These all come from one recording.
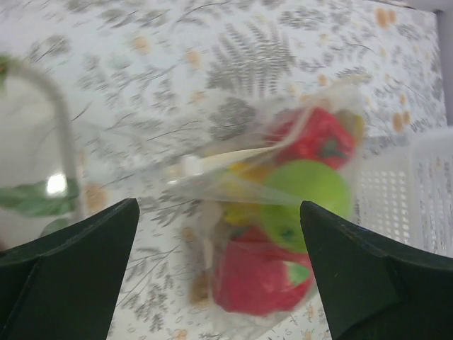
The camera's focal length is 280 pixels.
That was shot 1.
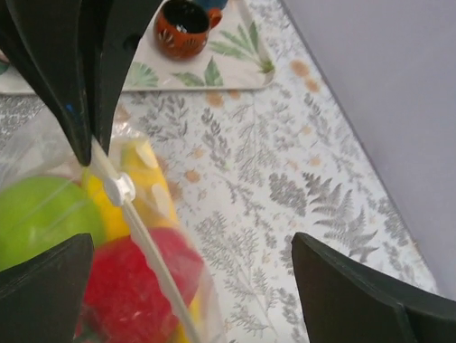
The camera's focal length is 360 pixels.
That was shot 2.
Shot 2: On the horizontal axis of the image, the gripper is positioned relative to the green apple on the right.
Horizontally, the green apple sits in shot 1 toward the right.
